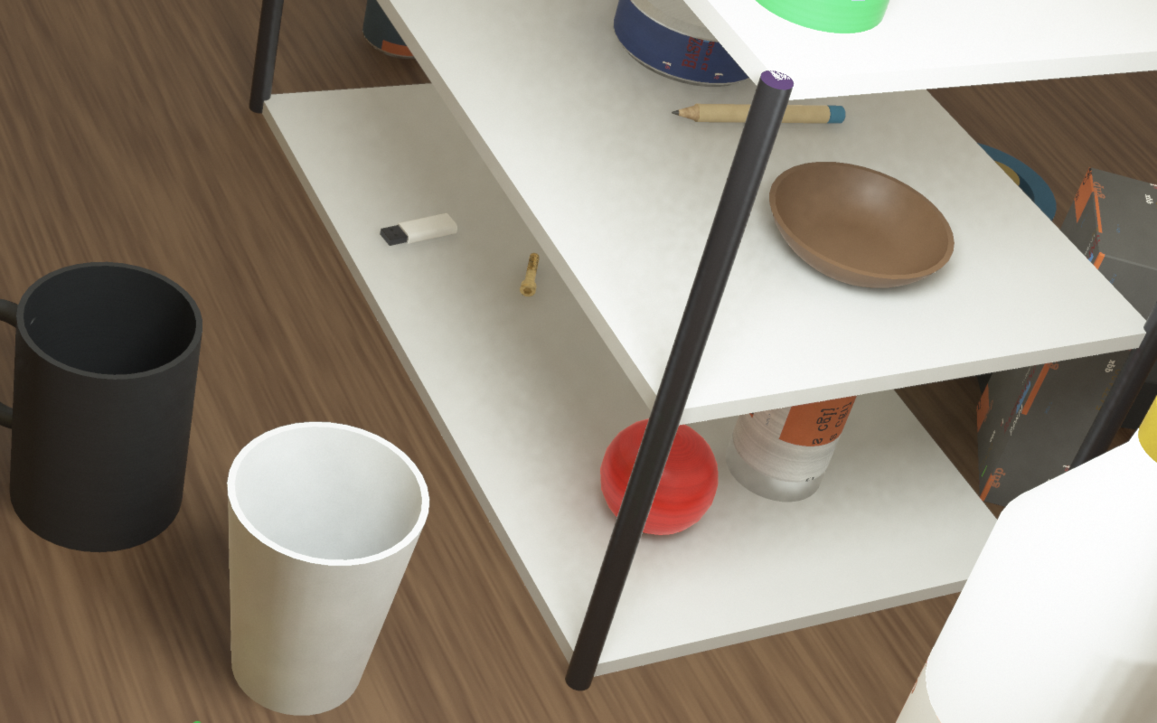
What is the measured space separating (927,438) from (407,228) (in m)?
0.327

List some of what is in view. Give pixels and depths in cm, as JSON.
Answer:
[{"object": "bowl", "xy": [860, 224], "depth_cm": 94.5}, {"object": "USB stick", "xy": [419, 230], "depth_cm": 113.9}]

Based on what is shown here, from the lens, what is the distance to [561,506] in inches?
39.25

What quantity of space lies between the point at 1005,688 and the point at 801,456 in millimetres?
320

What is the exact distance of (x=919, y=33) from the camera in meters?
0.759

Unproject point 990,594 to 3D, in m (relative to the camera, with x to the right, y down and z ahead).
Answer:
(0.151, 0.085, 0.705)

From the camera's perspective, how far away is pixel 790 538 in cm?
101.6

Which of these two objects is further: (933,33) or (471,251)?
(471,251)

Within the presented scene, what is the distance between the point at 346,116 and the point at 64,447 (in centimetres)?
41.0

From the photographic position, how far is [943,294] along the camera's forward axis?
922mm

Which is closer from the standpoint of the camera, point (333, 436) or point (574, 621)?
point (333, 436)

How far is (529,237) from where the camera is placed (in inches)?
46.03

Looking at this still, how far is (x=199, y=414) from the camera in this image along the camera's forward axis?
1005 mm

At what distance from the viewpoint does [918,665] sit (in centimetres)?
97.9

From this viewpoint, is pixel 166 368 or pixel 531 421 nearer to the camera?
pixel 166 368

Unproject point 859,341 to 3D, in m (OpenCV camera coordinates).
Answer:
(0.128, -0.009, 0.879)

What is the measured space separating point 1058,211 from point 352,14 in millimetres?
511

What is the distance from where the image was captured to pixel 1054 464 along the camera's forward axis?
3.491ft
